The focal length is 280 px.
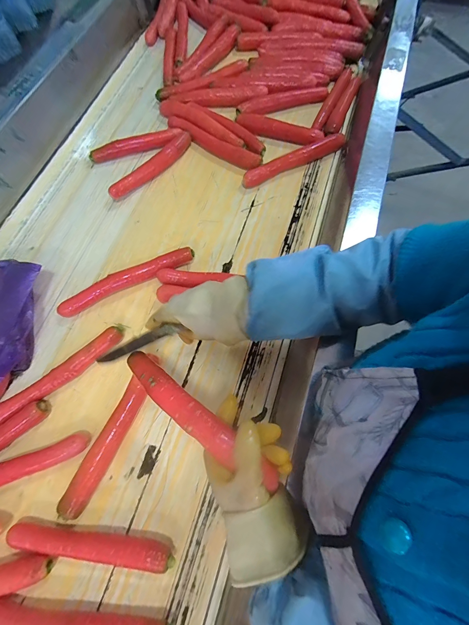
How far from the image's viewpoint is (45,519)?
42.7 centimetres

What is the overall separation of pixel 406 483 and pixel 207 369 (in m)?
0.359

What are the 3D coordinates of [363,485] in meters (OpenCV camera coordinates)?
(0.088, 0.119, 0.193)

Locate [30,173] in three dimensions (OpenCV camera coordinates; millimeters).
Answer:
(-466, -318, 640)

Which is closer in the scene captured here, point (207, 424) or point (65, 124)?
point (207, 424)

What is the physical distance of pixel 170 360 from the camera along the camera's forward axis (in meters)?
0.507

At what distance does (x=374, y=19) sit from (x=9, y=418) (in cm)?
129.3

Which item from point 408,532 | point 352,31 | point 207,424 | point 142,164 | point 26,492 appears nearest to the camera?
point 408,532

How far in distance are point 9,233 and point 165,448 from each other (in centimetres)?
55.5

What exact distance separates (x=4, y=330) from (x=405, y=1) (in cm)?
123.6

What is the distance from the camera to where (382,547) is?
16.8 centimetres

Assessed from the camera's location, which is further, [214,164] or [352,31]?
[352,31]

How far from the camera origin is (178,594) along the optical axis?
401 millimetres

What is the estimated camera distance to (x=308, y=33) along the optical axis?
77.4 centimetres

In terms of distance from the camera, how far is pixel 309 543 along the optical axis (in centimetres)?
27.1

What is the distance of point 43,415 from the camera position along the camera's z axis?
0.466 m

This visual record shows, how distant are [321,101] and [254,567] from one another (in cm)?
93.2

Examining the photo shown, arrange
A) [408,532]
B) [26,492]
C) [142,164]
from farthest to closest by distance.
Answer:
[142,164] → [26,492] → [408,532]

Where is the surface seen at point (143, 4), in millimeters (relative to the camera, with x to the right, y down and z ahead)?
(-267, -909, 826)

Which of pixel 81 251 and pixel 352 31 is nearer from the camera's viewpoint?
pixel 81 251

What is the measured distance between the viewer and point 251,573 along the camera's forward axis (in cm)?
25.0

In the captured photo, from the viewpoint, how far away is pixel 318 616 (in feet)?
0.716
